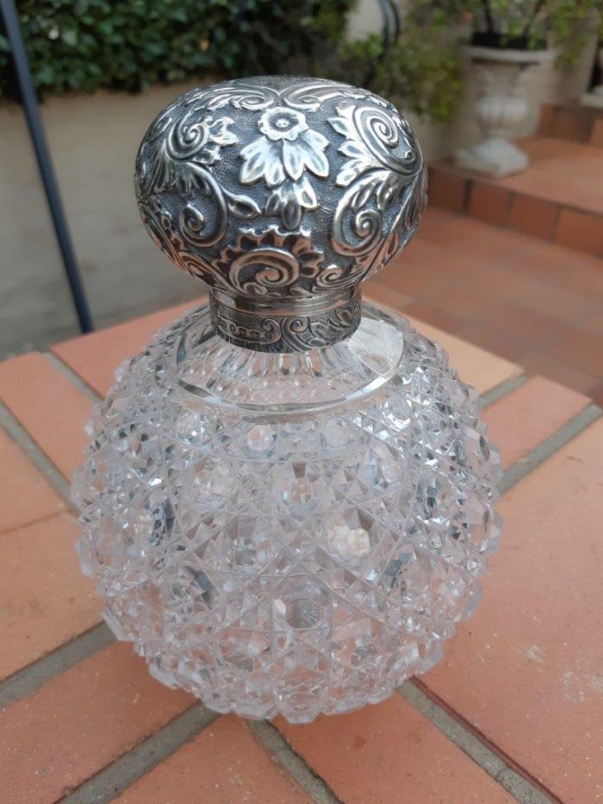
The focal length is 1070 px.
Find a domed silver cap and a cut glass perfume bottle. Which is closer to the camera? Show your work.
Domed silver cap: pixel (280, 202), depth ≈ 22.1 cm
Cut glass perfume bottle: pixel (284, 417), depth ≈ 26.1 cm
Compare the depths: 22.1 < 26.1
Closer to the camera: domed silver cap
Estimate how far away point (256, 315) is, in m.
0.245
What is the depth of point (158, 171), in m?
0.231
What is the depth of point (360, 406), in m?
0.267
